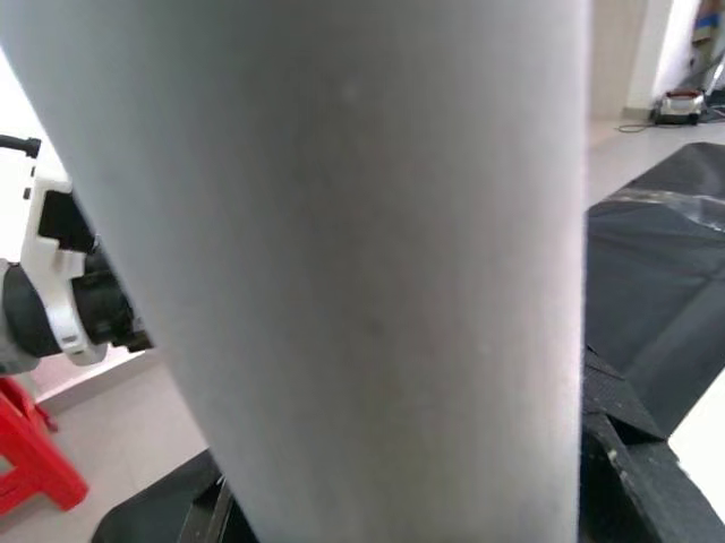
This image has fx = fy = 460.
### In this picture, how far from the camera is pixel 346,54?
4.2 cm

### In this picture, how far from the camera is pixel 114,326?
21.0 cm

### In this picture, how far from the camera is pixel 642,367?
31.9 cm

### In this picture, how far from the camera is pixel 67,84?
4.5 cm

